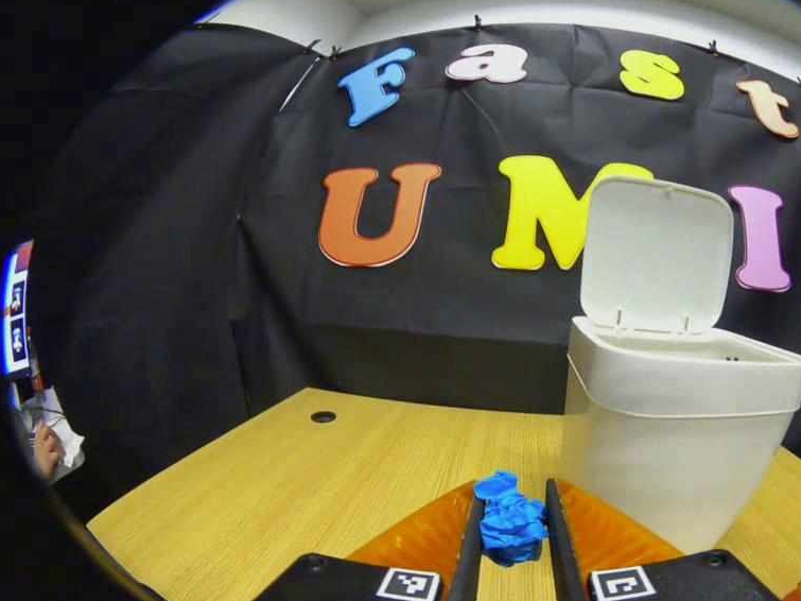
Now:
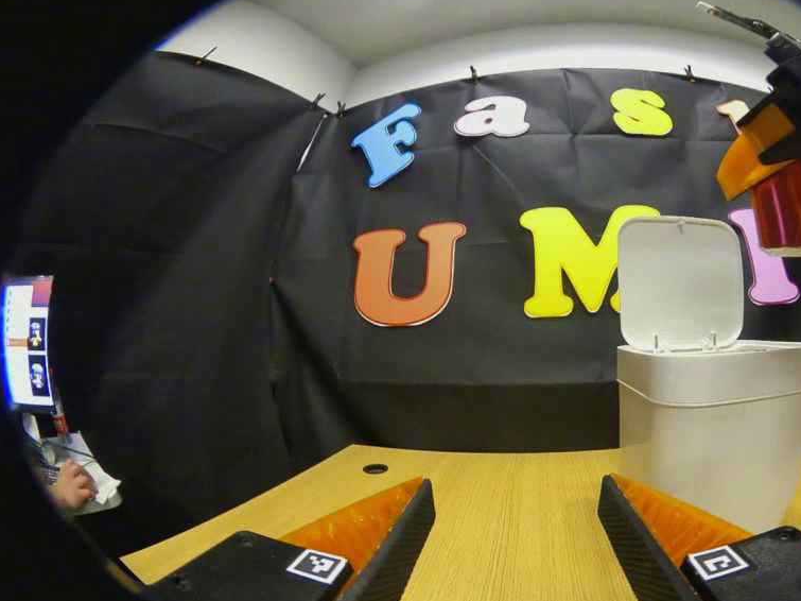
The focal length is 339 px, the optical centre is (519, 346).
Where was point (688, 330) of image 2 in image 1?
[657, 308]
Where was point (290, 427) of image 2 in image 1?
[248, 368]
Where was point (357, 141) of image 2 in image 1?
[343, 82]
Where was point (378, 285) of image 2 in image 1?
[344, 223]
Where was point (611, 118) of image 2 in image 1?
[617, 75]
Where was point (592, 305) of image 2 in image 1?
[565, 261]
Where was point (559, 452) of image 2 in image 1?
[510, 412]
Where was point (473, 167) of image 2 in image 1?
[459, 110]
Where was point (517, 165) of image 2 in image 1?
[505, 110]
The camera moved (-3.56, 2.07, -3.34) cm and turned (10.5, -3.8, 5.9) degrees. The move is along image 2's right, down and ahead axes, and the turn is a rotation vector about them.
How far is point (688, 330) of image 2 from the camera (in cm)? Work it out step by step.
In image 1: (657, 308)
Lens distortion: too large to triangulate
Depth ≈ 40.1 cm
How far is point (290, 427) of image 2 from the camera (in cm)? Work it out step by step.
In image 1: (248, 368)
Lens distortion: too large to triangulate
Depth ≈ 72.3 cm
